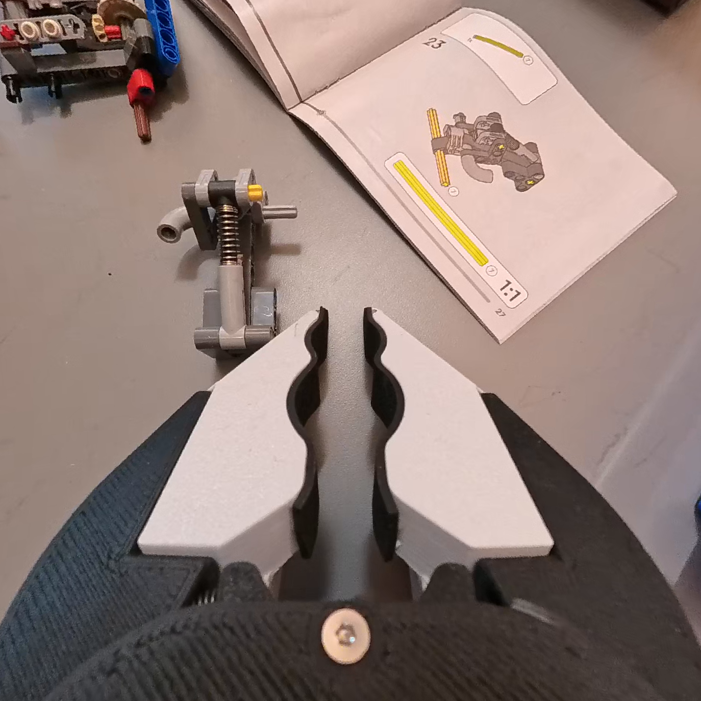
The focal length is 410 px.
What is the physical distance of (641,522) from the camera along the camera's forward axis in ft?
0.45

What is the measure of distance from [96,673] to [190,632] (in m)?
0.01

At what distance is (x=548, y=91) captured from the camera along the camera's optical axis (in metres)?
0.18

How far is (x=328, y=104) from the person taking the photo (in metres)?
0.18

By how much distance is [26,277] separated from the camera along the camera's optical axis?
0.16 m

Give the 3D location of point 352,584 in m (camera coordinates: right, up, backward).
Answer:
(0.001, -0.075, -0.131)

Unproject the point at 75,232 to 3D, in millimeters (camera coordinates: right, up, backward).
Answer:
(-110, 47, -162)

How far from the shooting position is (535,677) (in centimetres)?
4.7

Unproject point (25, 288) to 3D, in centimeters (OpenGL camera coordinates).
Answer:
(-12.4, 2.3, -15.5)

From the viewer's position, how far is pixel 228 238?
0.13 metres

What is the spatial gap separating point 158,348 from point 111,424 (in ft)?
0.10

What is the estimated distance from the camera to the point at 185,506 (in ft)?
0.23

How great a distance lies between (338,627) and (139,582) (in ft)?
0.10

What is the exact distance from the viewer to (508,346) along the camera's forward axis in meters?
0.15

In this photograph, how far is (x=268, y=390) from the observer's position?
0.09 meters
